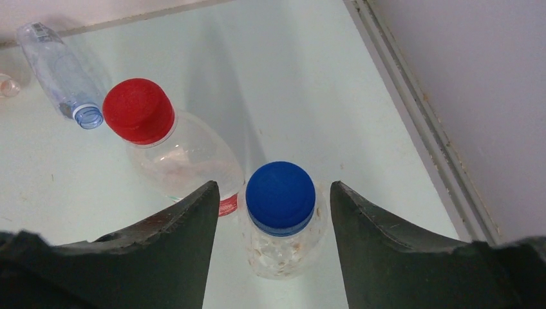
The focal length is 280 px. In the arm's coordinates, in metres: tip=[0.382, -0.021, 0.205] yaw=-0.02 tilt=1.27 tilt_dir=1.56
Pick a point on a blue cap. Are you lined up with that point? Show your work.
Blue cap: pixel (279, 191)
Spot straight below the gripper: (274, 188)
Gap right in the image ~ 0.003 m
Gap up in the image ~ -0.009 m
Image right, in the arm's axes = (cos(yaw), sin(yaw)) = (cos(-0.02), sin(-0.02)) = (1.000, -0.020)
Image up, in the arm's axes = (-sin(yaw), cos(yaw)) = (0.020, 1.000)
Move = gap right * image right + gap up * image up = 0.003 * (1.000, -0.020) + (-0.009) * (0.020, 1.000) = (0.003, -0.009) m
Goal = tip + move = (0.382, -0.021) + (0.003, -0.009) = (0.385, -0.030) m
Distance to move = sqrt(0.003**2 + (-0.009)**2) = 0.009 m
Lined up (within 0.02 m)? 0.009 < 0.02, so yes
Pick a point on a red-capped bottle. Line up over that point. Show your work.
Red-capped bottle: pixel (139, 111)
Spot straight below the gripper: (274, 188)
Gap right in the image ~ -0.064 m
Gap up in the image ~ 0.030 m
Image right, in the arm's axes = (cos(yaw), sin(yaw)) = (cos(-0.02), sin(-0.02)) = (1.000, -0.020)
Image up, in the arm's axes = (-sin(yaw), cos(yaw)) = (0.020, 1.000)
Move = gap right * image right + gap up * image up = -0.064 * (1.000, -0.020) + 0.030 * (0.020, 1.000) = (-0.063, 0.031) m
Goal = tip + move = (0.382, -0.021) + (-0.063, 0.031) = (0.319, 0.010) m
Distance to move = sqrt((-0.063)**2 + 0.031**2) = 0.070 m
Lined up before moving (within 0.02 m)? 0.070 >= 0.02, so no
